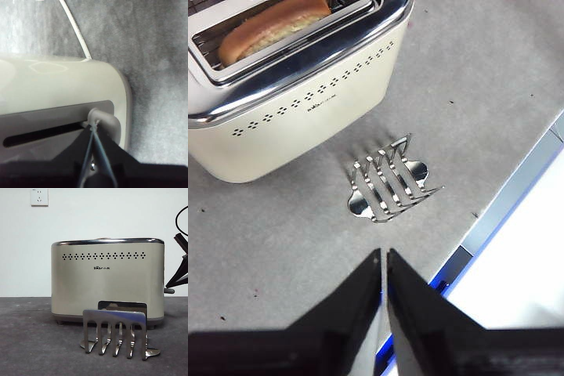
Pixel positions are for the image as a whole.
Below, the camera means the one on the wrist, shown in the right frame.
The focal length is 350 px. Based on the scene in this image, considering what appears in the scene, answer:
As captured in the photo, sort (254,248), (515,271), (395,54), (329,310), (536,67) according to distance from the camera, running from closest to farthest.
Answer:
(329,310) → (395,54) → (254,248) → (515,271) → (536,67)

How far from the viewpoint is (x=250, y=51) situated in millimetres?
271

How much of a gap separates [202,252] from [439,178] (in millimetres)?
297

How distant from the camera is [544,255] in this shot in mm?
456

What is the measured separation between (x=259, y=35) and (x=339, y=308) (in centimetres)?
25.1

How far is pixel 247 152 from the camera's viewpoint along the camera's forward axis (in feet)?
1.093

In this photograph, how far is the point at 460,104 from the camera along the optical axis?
498mm

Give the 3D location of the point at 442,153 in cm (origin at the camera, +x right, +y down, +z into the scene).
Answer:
(9.0, -4.7, 47.6)

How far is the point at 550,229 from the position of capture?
1.527 feet

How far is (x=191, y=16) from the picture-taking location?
0.277 meters

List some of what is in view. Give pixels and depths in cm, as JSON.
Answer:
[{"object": "rack", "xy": [390, 182], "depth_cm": 45.4}, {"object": "toaster", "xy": [285, 103], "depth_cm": 29.4}, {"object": "brown crust", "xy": [272, 22], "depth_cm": 28.0}]

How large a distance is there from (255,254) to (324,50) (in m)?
0.246

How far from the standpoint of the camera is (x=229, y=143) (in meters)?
0.302

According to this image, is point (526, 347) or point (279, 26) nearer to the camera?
point (526, 347)

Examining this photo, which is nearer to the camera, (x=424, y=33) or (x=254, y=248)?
(x=254, y=248)

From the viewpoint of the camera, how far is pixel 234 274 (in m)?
0.404

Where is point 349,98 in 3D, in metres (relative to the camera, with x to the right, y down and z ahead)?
(-0.028, -0.093, 0.371)

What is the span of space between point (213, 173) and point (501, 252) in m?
0.353
